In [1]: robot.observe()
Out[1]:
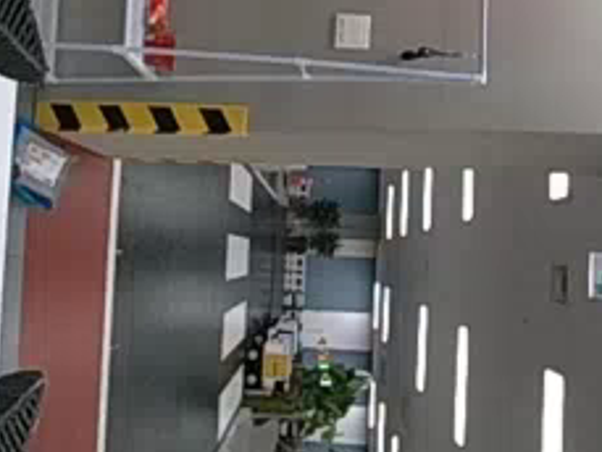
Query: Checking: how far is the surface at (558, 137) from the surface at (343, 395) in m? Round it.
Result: approx 7.8 m
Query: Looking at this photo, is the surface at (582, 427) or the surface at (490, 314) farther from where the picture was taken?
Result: The surface at (490, 314) is the farther one.
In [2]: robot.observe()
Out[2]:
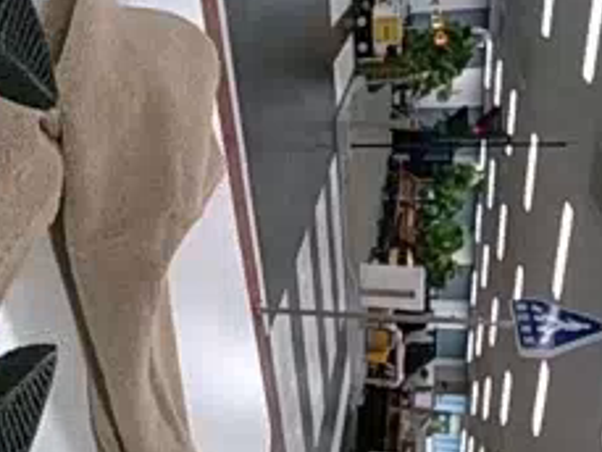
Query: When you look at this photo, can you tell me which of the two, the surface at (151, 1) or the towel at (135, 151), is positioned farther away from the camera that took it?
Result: the surface at (151, 1)
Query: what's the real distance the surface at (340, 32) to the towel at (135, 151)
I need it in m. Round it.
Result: They're about 7.1 m apart.
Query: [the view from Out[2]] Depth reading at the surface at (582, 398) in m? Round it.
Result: Roughly 5.8 m from the viewpoint.
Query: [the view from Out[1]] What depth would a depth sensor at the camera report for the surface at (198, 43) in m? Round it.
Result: Close to 2.0 m.
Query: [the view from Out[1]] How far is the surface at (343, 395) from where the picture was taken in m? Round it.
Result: Looks like 9.2 m.
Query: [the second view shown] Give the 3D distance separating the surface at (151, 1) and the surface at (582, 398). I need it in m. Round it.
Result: approx 6.4 m
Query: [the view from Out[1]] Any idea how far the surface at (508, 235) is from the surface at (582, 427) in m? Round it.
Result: Close to 1.9 m.
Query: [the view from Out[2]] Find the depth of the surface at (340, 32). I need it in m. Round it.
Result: The camera is 7.0 m from the surface at (340, 32).
